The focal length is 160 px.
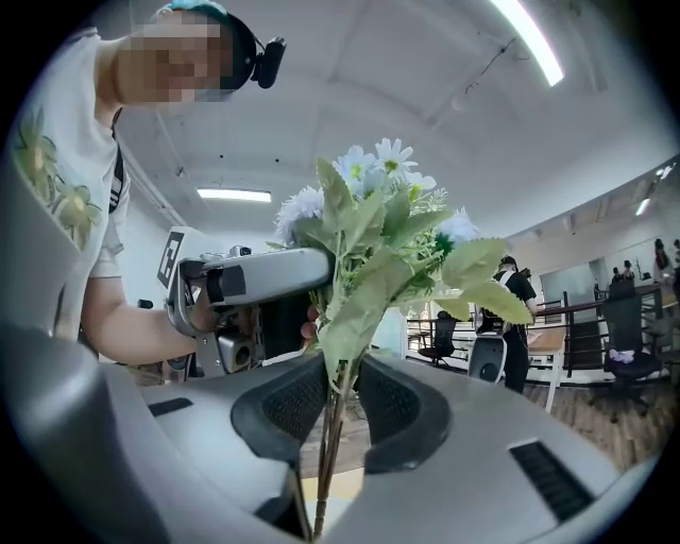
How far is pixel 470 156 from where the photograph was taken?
2.239 meters

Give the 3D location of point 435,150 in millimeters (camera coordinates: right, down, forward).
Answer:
(1700, -2313, 2325)

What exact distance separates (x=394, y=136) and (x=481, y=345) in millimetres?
3208

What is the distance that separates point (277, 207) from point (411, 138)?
10.710ft

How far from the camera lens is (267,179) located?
2943 mm

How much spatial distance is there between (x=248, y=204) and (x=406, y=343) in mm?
5412

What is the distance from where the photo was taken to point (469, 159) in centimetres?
230.7

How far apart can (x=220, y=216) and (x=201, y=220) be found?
49.0cm

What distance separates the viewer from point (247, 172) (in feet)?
8.890

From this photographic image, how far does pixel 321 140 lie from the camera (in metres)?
2.325

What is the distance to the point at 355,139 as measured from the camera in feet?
7.612

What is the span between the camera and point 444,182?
9.687 ft

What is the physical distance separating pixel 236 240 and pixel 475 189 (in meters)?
5.210

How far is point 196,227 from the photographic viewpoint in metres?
2.916

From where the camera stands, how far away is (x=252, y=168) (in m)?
2.652

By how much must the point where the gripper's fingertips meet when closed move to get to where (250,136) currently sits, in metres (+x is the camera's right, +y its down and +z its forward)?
(-1.604, -2.431, 1.932)

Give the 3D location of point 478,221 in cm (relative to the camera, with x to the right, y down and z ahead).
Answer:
(258.0, -101.3, 247.5)

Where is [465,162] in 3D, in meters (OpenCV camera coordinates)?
(2.440, -2.248, 2.368)

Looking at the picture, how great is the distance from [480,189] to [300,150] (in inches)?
138.13
